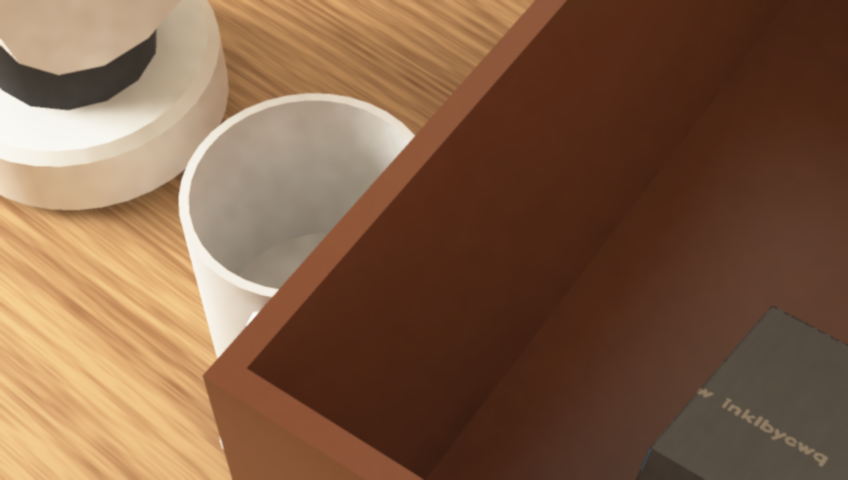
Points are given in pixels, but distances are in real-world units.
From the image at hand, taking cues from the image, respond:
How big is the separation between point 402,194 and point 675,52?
18.1 cm

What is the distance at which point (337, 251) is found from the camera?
35.1cm

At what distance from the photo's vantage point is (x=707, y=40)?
53.9 cm

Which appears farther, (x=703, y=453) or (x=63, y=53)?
(x=63, y=53)

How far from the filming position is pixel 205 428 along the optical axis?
516mm

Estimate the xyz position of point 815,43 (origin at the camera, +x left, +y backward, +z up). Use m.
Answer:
(-0.159, -0.607, 0.080)

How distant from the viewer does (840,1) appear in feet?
2.03

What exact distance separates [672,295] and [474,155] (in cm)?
17.1

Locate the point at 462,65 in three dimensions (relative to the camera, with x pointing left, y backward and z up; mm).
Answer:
(-16, -608, 71)

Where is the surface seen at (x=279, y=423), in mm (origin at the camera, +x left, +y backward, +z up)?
(31, -325, -40)

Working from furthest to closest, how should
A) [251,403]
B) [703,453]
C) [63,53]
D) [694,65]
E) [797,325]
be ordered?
[694,65], [63,53], [797,325], [703,453], [251,403]

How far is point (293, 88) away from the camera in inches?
23.72

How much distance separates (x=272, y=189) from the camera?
1.730 ft

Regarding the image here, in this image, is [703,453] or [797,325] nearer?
[703,453]

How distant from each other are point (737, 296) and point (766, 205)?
0.04 m

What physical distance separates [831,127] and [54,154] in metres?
0.29

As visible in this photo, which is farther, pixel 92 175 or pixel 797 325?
pixel 92 175

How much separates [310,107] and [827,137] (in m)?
0.21

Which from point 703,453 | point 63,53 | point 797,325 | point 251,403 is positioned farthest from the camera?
point 63,53

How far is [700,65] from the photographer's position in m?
0.55

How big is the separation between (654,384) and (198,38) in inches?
8.50

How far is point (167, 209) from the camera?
1.868 ft

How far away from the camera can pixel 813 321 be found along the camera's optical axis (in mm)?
532
